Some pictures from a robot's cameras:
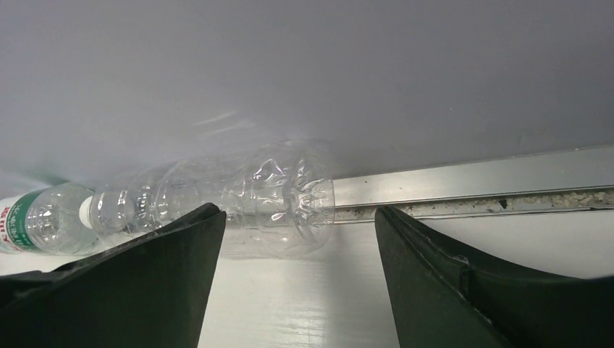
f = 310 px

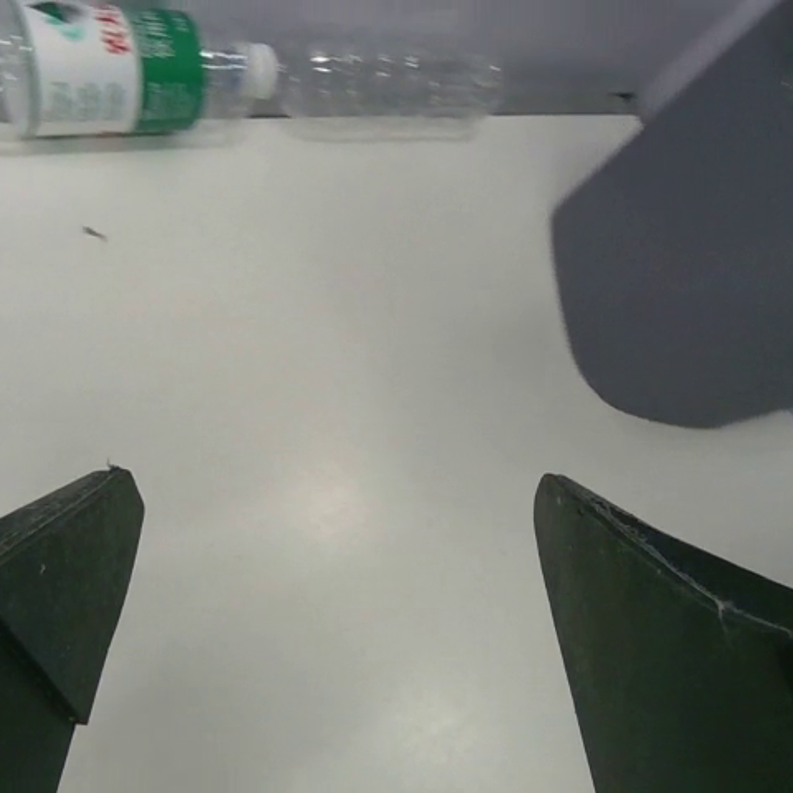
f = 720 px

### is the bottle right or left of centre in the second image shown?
Left.

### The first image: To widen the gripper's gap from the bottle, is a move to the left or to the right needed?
Right.

